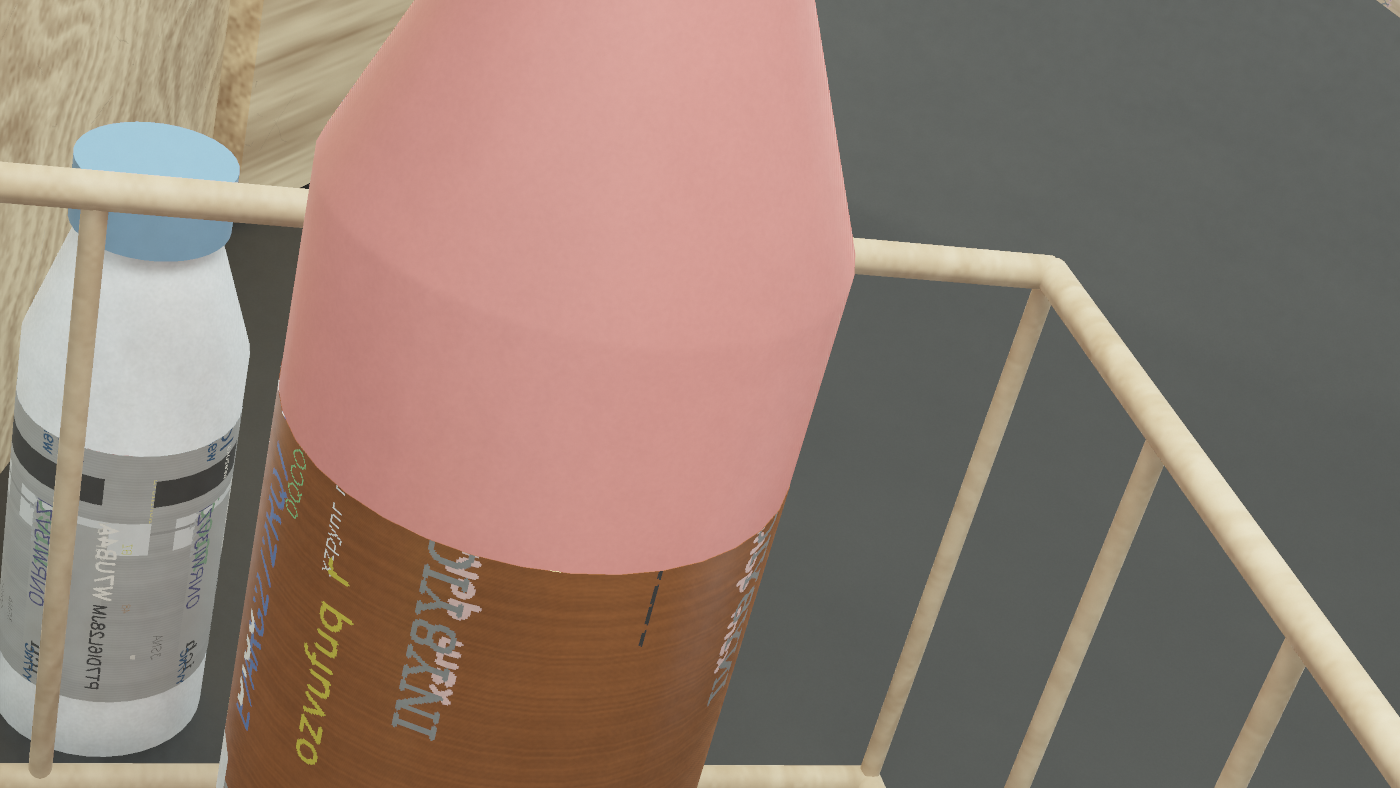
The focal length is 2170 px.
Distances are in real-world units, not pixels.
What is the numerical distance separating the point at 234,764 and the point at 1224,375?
0.457 metres

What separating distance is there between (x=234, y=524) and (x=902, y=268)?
0.198 m

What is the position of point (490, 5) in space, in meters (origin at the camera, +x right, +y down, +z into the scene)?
(-0.026, -0.048, 0.267)

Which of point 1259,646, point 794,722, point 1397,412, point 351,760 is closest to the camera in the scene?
point 351,760

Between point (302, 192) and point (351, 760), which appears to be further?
point (302, 192)

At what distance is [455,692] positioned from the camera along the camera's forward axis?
0.974 ft

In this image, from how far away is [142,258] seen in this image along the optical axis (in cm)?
39.4

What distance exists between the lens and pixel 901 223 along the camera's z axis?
75.4cm

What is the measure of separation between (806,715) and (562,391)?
0.258 meters

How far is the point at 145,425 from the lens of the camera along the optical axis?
406 millimetres

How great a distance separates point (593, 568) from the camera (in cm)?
28.7

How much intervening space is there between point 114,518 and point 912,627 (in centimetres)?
16.9

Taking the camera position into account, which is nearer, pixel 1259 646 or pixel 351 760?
pixel 351 760

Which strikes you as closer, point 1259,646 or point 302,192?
point 302,192

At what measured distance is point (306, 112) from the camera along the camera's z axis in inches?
25.71

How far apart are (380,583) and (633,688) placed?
0.127 ft

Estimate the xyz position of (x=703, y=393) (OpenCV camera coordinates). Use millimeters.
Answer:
(0, 0, 276)

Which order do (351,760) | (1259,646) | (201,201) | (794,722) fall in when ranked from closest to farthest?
(351,760), (201,201), (794,722), (1259,646)

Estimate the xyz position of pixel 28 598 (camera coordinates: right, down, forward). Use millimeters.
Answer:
(-134, 41, 431)

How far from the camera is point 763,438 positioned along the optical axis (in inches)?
11.42

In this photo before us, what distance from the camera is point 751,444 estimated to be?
28.9 centimetres

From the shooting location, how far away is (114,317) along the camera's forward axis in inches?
15.70

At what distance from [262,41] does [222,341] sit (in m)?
0.226
